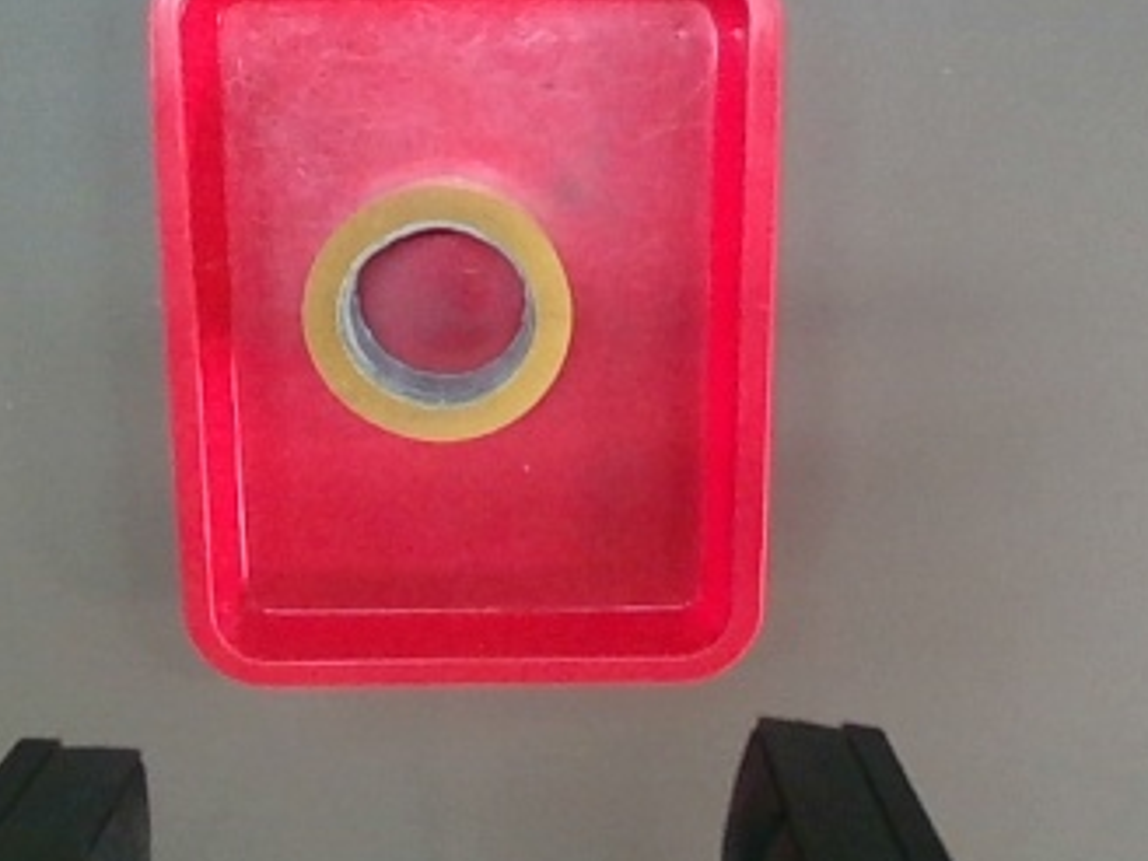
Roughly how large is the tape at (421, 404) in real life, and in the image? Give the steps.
Actual size ≈ 11.4 cm
Opposite edges: (302, 311), (572, 311)
Size in pixels = 572 - 302 = 270 px
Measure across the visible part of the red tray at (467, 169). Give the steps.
Actual size ≈ 26.3 cm
Opposite edges: (168, 314), (770, 308)
Size in pixels = √((770 - 168)² + (314 - 308)²) = 602 px
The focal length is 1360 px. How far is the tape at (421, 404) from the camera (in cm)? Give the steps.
Depth = focal length × actual size / size in pixels = 1360 × 11.4 / 270 = 57.4 cm
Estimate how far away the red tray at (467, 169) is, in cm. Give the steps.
Depth = focal length × actual size / size in pixels = 1360 × 26.3 / 602 = 59.4 cm
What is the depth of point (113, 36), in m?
0.59
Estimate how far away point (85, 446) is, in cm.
63.0
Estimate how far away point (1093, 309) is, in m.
0.62
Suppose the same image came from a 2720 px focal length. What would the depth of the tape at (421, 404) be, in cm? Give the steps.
Depth = focal length × actual size / size in pixels = 2720 × 11.4 / 270 = 114.8 cm
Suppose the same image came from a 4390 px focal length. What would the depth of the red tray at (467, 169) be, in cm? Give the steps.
Depth = focal length × actual size / size in pixels = 4390 × 26.3 / 602 = 191.8 cm
